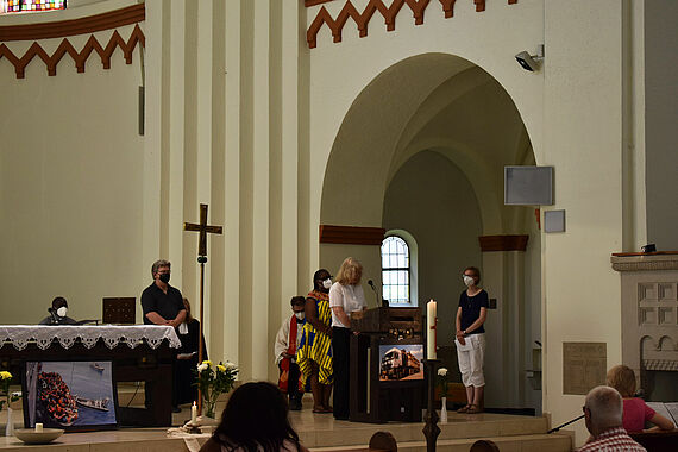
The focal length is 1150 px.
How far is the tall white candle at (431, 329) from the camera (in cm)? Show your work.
Endpoints: (431, 299), (431, 360)
True span ≈ 40.6 cm
Apparent span = 360 - 299 = 61 px
Depth = focal length · true span / apparent span = 1150 · 40.6 / 61 = 765.4 cm
